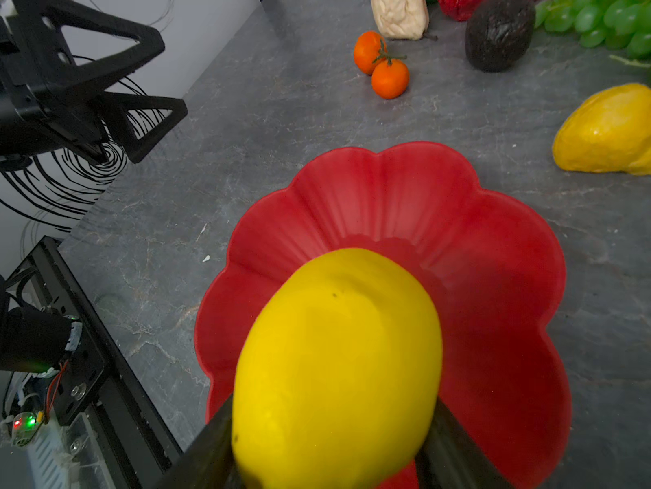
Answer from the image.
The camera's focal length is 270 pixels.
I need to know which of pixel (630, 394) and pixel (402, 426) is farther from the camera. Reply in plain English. pixel (630, 394)
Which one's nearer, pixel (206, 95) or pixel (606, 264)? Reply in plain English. Pixel (606, 264), it seems.
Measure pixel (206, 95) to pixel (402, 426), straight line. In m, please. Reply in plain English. 0.627 m
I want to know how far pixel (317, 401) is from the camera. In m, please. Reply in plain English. Roughly 0.062 m from the viewpoint.
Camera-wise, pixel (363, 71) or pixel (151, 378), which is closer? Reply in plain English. Should be pixel (151, 378).
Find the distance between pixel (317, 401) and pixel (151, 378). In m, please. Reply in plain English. My estimate is 0.306 m.
